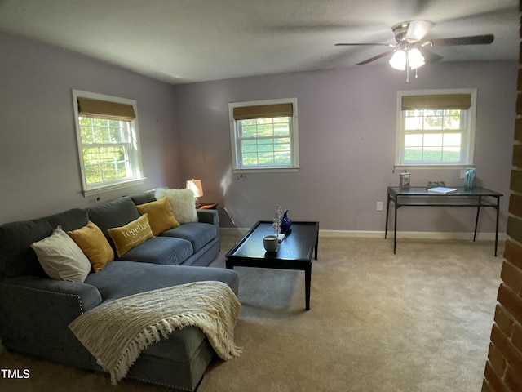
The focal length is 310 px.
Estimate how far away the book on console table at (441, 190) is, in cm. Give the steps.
Edge pixels: (427, 189), (456, 191)
Physical size ≈ 34.9 cm
Apparent size = √((456 − 427)² + (191 − 189)²) = 29 px
Distance = focal length × physical size ÷ apparent size = 310 × 34.9 ÷ 29 = 373.1 cm
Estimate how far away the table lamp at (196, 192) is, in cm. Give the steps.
Edge pixels: (192, 179), (198, 205)
Physical size ≈ 38.1 cm
Apparent size = √((198 − 192)² + (205 − 179)²) = 27 px
Distance = focal length × physical size ÷ apparent size = 310 × 38.1 ÷ 27 = 437.4 cm
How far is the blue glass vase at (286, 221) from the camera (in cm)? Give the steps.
Edge pixels: (288, 209), (284, 233)
Physical size ≈ 26.0 cm
Apparent size = √((288 − 284)² + (233 − 209)²) = 24 px
Distance = focal length × physical size ÷ apparent size = 310 × 26.0 ÷ 24 = 335.8 cm
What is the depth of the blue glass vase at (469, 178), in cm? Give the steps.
Edge pixels: (469, 167), (469, 189)
Physical size ≈ 27.6 cm
Apparent size = 189 − 167 = 22 px
Distance = focal length × physical size ÷ apparent size = 310 × 27.6 ÷ 22 = 388.9 cm
